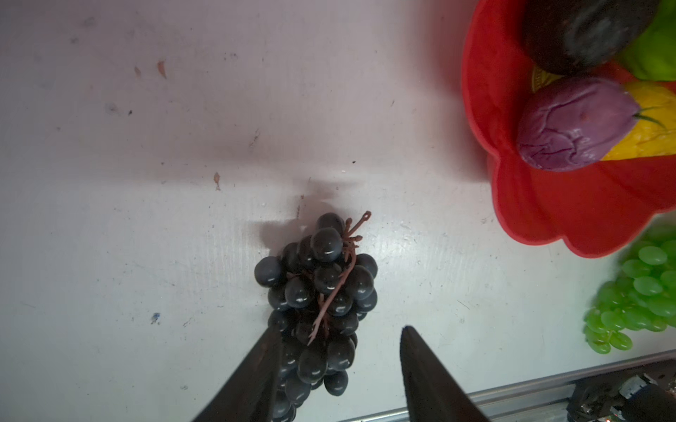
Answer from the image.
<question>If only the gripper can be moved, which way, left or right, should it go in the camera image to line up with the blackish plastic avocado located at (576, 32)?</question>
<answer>Right</answer>
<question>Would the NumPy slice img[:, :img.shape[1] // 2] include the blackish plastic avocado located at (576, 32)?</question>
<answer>No</answer>
